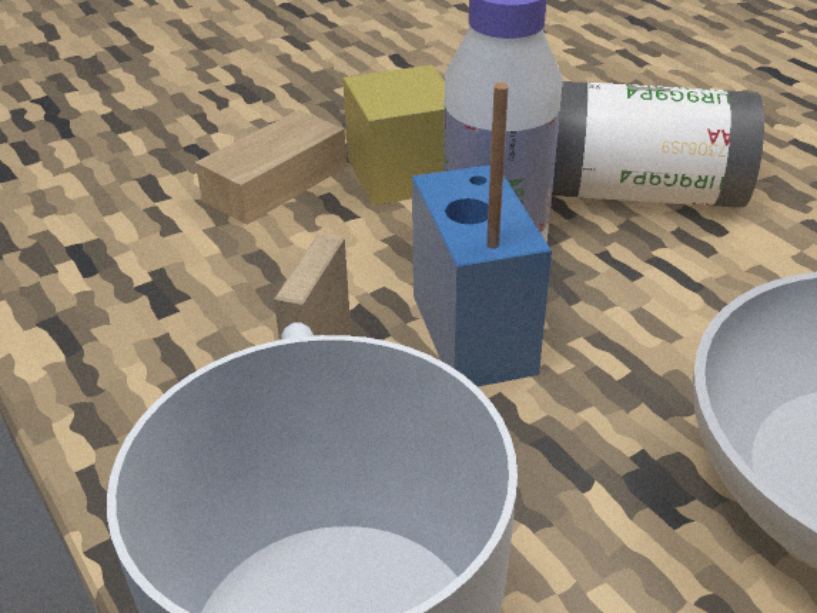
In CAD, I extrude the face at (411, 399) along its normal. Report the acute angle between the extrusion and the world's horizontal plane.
1°
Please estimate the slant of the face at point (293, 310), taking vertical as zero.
1°
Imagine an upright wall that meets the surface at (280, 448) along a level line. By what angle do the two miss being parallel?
3°
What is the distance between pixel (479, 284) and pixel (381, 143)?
13.6 cm
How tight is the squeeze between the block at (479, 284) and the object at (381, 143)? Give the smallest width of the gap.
7.4 cm
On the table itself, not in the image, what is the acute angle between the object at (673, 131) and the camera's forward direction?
82°
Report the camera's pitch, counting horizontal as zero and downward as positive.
39°
